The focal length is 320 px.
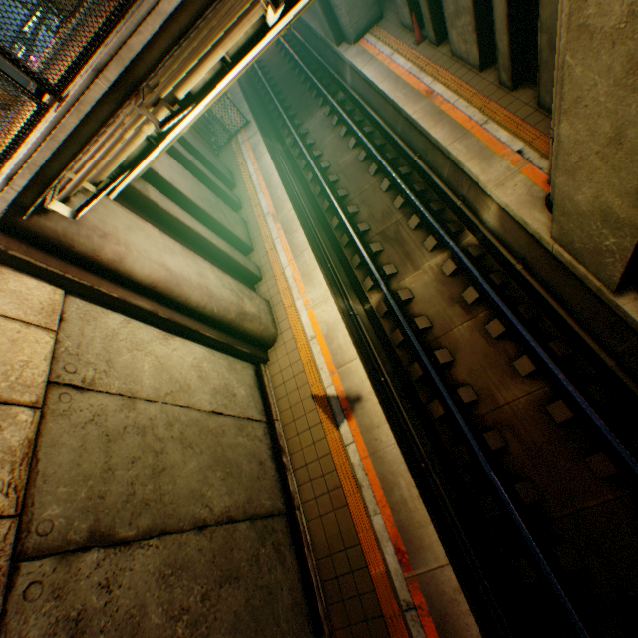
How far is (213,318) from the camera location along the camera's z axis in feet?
23.9

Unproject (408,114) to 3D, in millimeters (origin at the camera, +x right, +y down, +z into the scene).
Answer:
(2690, -6176, 9617)

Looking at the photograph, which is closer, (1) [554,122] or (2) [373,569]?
(1) [554,122]

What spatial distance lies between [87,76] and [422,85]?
957 cm

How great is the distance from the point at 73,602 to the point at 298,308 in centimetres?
683

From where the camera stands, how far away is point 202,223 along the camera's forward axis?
9.60 metres

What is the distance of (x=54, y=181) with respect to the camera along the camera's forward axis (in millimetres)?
4348

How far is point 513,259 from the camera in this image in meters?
7.40

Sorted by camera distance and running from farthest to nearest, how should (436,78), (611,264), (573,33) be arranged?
(436,78)
(611,264)
(573,33)

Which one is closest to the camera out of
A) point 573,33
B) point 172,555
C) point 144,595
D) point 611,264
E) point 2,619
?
point 2,619

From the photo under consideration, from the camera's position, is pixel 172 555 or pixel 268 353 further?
pixel 268 353

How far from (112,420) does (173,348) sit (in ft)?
6.61

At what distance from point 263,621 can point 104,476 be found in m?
3.36

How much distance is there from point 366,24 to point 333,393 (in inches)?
552

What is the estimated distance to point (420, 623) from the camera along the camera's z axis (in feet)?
16.8

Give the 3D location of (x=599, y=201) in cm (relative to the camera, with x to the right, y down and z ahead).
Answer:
(383, -160, 436)

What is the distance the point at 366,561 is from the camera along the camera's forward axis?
19.1 feet

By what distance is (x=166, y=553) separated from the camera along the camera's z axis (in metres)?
4.31

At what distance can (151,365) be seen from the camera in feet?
19.0

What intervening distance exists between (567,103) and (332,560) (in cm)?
808

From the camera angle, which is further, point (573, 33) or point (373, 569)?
point (373, 569)

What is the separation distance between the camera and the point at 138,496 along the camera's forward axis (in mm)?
4387

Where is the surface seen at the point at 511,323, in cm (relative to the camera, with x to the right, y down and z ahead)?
(425, 10, 702)
